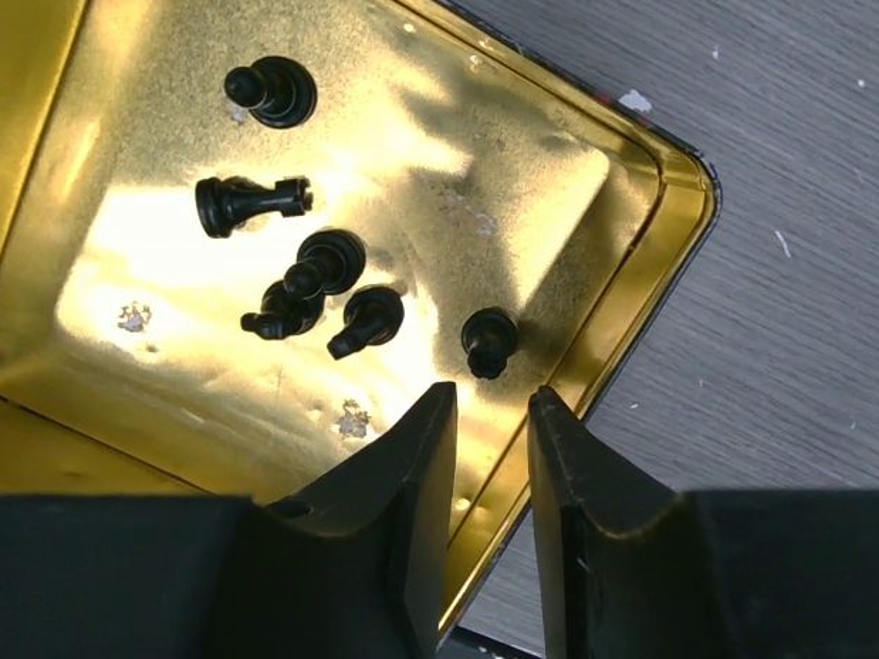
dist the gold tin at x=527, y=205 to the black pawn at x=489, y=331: 0.040 m
